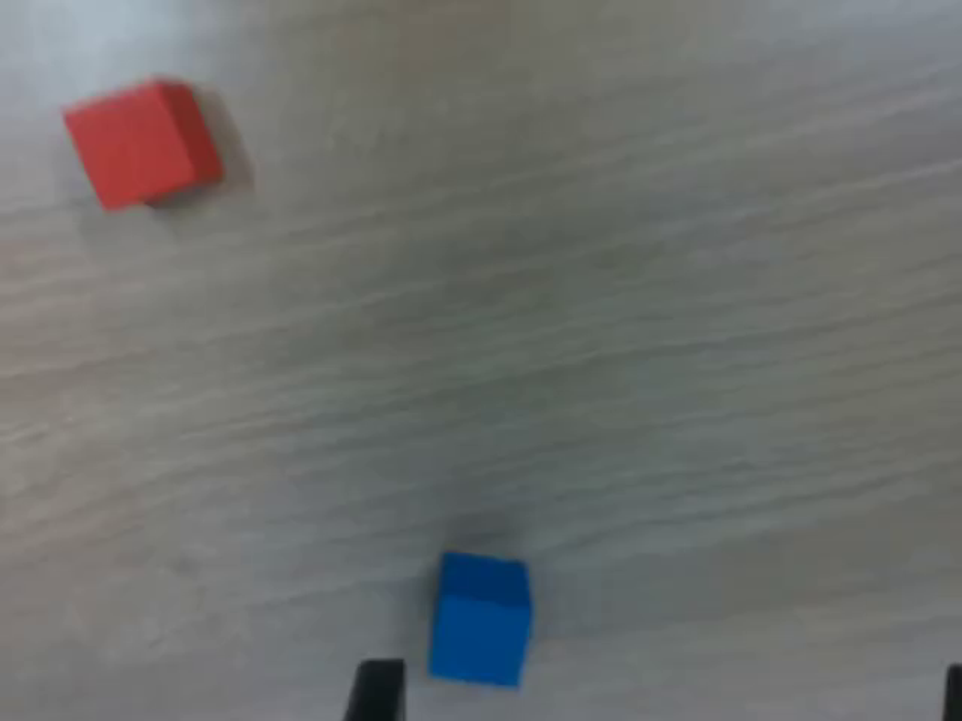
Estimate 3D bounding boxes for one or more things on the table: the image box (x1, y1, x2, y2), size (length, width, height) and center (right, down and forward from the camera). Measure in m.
1. red cube: [65, 80, 222, 209]; [0.027, 0.025, 0.026]; [-0.082, -0.054, 0.233] m
2. blue cube: [430, 553, 532, 686]; [0.026, 0.025, 0.029]; [0.000, 0.072, 0.261] m

